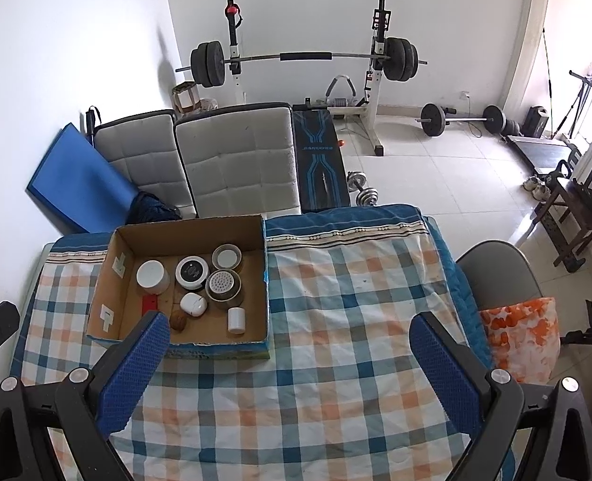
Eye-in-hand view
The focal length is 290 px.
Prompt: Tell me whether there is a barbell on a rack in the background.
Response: Yes, a barbell is resting on a rack near the back wall.

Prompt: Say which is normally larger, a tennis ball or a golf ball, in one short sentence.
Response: A tennis ball is normally larger than a golf ball.

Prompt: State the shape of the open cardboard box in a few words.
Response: Rectangular with an open top

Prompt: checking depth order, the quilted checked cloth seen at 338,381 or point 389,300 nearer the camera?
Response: The quilted checked cloth seen at 338,381 is closest.

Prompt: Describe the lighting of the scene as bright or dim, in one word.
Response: Bright

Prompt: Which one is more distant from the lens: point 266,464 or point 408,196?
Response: My answer is point 408,196.

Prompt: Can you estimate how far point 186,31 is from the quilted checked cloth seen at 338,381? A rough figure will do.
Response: Just about 219 cm.

